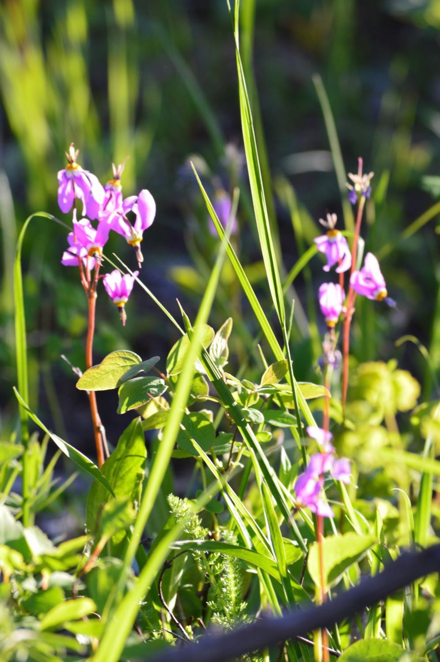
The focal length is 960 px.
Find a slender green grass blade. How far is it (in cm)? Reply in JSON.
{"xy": [167, 438], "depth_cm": 33.3}
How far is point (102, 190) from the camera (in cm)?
42.5
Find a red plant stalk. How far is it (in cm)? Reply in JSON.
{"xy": [90, 344], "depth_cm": 43.1}
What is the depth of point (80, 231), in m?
0.415
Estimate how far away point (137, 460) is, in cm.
42.5
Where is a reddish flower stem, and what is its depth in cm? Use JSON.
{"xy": [350, 308], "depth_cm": 45.4}
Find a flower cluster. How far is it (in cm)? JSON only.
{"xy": [106, 221], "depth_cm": 41.6}
